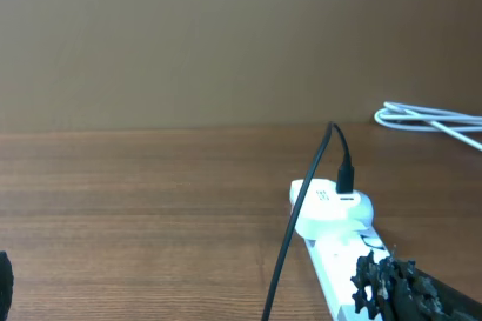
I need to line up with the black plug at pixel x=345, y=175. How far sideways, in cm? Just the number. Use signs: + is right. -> +13
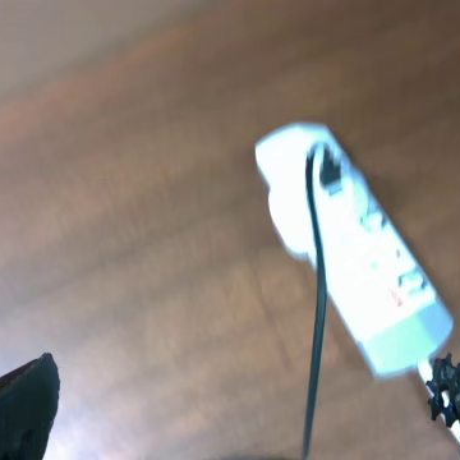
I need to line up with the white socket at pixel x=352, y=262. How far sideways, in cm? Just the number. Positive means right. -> +7
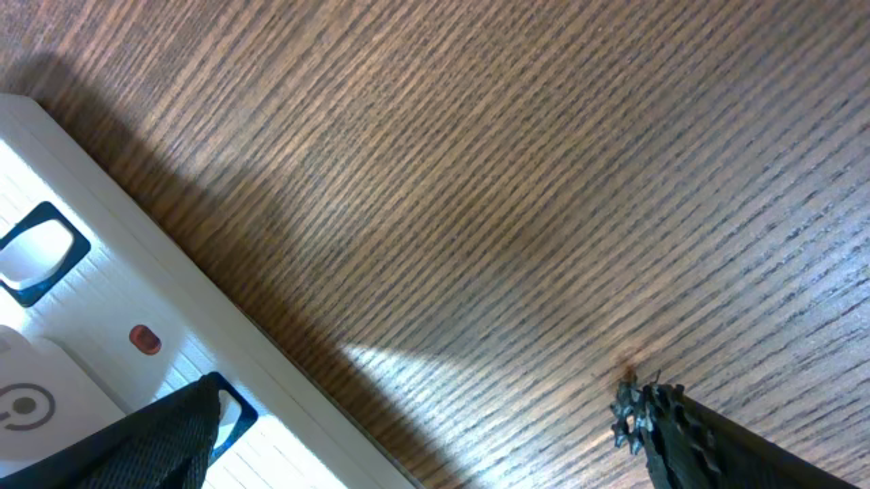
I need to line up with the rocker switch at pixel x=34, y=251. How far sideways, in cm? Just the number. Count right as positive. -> -9
